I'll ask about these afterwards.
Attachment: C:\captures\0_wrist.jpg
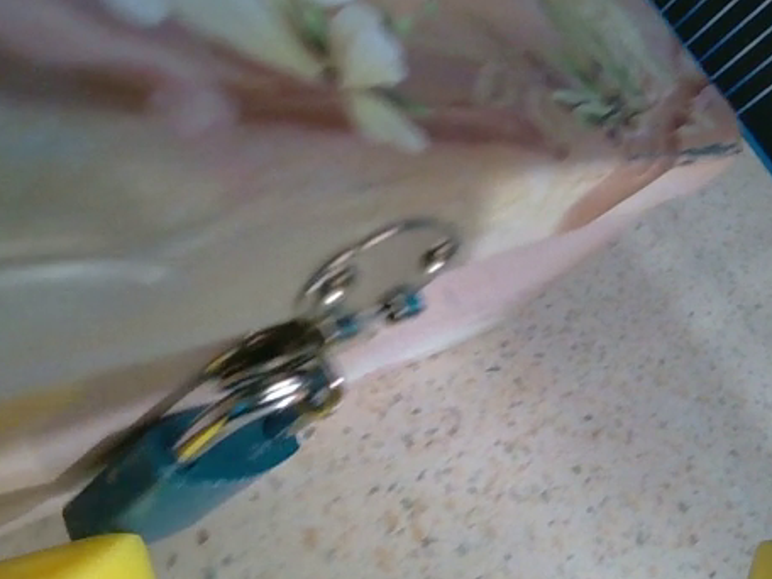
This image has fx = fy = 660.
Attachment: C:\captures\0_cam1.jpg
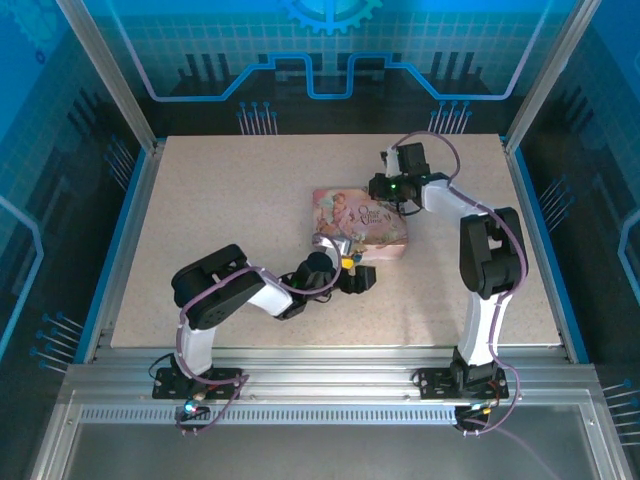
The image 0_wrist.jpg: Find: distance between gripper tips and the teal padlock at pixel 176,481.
1.5 in, roughly.
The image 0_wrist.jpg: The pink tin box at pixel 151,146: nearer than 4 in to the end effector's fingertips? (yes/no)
Yes
